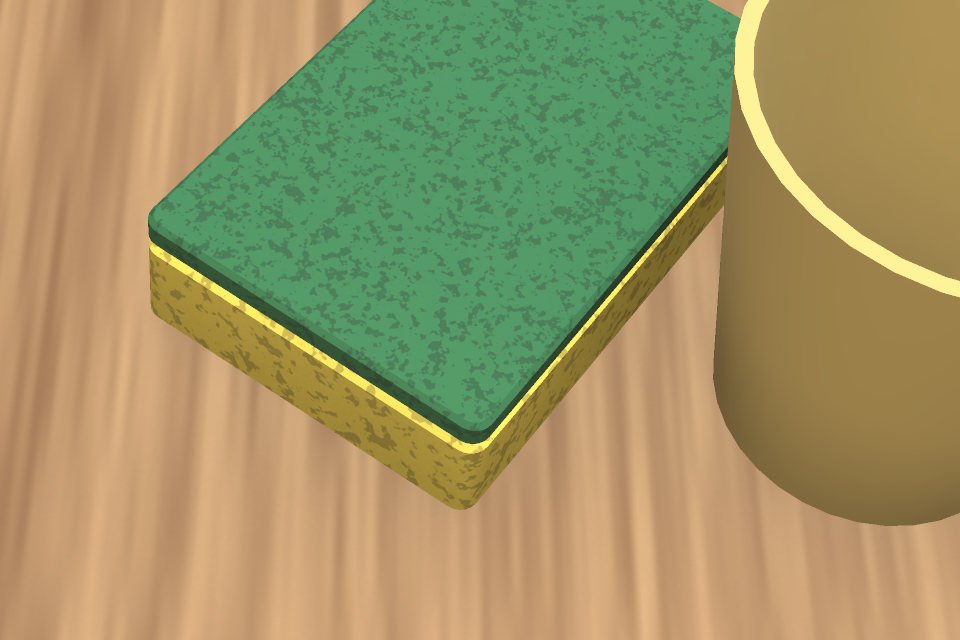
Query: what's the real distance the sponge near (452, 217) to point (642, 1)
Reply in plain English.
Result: Measured point to point, the sponge near (452, 217) and point (642, 1) are 0.067 metres apart.
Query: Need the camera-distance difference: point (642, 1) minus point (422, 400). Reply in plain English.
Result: The additional distance from the camera to point (642, 1), beyond point (422, 400), is 0.058 metres.
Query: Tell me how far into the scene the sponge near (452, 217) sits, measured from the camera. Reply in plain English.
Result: The sponge near (452, 217) sits 0.383 metres from the camera.
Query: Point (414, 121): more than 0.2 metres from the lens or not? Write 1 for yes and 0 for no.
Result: 1
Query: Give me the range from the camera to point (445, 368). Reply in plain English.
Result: The distance between the lens and point (445, 368) is 0.364 metres.
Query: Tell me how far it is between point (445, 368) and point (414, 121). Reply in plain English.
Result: The Euclidean distance from point (445, 368) to point (414, 121) measures 0.054 metres.
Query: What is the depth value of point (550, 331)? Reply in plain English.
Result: The distance from the camera to point (550, 331) is 0.371 metres.
